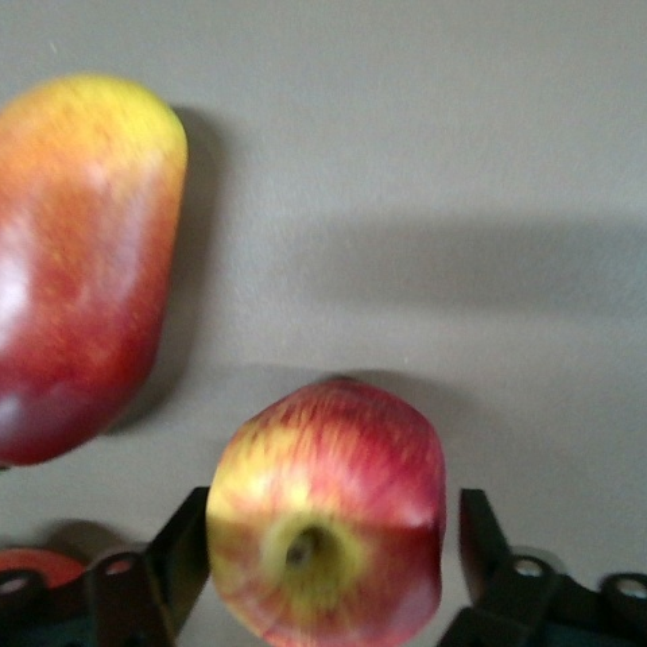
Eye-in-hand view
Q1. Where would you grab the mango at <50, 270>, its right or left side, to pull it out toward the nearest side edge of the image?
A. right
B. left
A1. B.

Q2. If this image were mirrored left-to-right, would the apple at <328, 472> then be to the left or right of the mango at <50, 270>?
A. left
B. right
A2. A.

